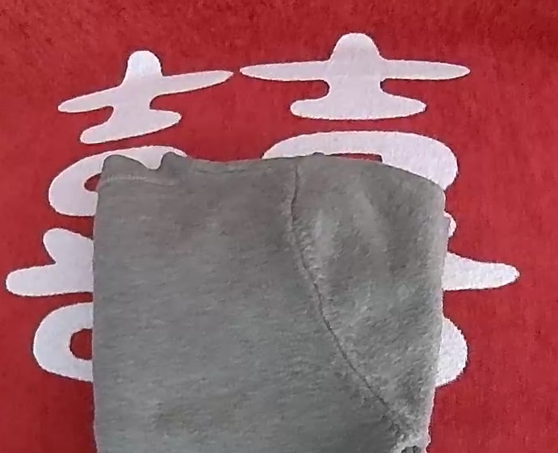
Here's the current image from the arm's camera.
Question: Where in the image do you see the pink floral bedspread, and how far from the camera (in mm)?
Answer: I can't see the pink floral bedspread here.

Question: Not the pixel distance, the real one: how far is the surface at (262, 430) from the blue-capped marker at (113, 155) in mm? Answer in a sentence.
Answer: I'd need a view that shows the blue-capped marker, and this one doesn't.

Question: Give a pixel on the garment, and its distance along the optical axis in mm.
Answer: (256, 362), 290 millimetres

